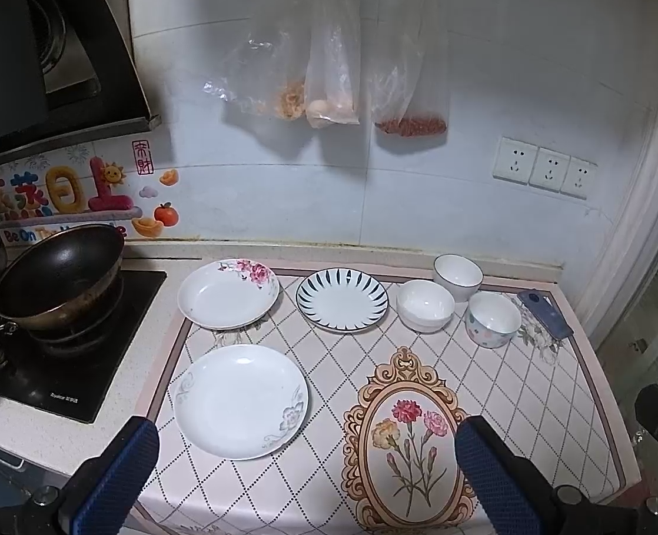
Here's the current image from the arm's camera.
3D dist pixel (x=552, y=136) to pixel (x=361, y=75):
40 cm
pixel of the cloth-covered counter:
(x=509, y=384)
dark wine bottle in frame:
N
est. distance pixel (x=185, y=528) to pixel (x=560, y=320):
85 cm
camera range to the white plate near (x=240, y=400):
51 cm
